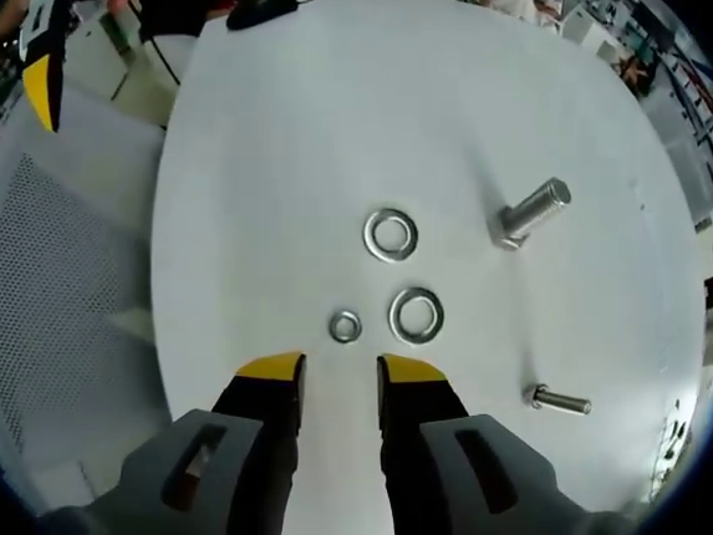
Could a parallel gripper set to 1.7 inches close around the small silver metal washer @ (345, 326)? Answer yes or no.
yes
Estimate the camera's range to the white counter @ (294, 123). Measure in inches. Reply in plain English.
Around 7.8 inches.
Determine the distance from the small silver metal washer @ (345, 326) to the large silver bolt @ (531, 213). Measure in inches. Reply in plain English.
roughly 5.2 inches
